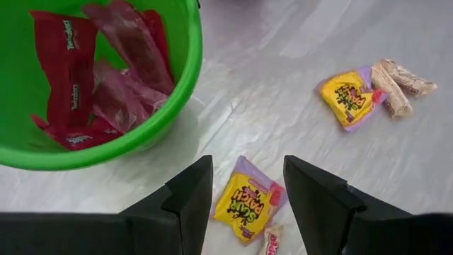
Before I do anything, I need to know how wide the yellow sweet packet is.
6.0 cm
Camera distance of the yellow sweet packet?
23.8 cm
